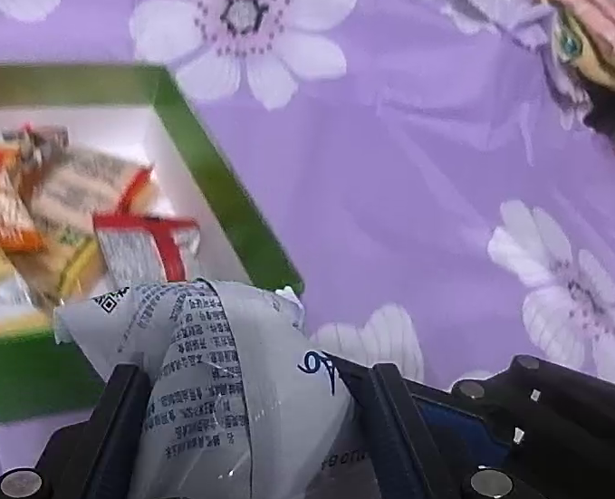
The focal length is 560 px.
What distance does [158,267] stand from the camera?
0.902 ft

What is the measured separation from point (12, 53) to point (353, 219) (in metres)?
0.333

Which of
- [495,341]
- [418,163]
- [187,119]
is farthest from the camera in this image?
[418,163]

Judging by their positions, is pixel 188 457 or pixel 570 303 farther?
pixel 570 303

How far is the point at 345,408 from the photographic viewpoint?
0.373 ft

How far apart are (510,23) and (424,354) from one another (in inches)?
18.81

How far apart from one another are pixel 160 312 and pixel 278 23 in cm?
49.7

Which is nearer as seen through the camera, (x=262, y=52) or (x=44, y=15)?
(x=44, y=15)

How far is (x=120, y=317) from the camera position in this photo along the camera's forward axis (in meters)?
0.117

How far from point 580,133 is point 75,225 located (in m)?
0.732

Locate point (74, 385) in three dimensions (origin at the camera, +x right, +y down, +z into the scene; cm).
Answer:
(-9.6, 5.8, 21.4)

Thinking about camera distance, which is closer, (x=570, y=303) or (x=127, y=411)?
(x=127, y=411)

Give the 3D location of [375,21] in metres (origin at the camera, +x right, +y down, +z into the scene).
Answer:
(0.077, -0.245, 0.565)

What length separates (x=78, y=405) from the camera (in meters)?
0.229

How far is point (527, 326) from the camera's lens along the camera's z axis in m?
0.409

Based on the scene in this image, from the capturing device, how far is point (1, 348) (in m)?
0.173

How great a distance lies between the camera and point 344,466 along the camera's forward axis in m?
0.117

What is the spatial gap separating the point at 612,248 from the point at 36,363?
64.2 cm

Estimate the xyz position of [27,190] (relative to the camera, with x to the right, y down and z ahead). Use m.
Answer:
(-0.145, -0.030, 0.264)

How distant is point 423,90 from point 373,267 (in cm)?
28.5

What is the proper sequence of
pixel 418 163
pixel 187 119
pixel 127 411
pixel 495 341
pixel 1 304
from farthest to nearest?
pixel 418 163 > pixel 495 341 > pixel 187 119 > pixel 1 304 > pixel 127 411

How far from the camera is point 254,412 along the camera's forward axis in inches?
4.02

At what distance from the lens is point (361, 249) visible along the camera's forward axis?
0.393 meters
